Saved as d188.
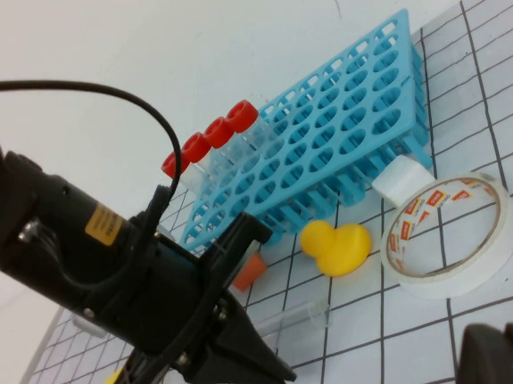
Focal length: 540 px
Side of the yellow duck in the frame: right.
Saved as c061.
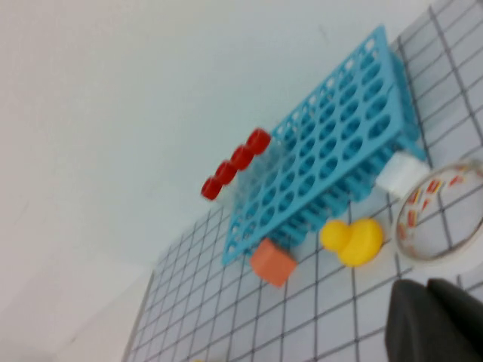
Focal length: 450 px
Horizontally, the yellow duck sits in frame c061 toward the right.
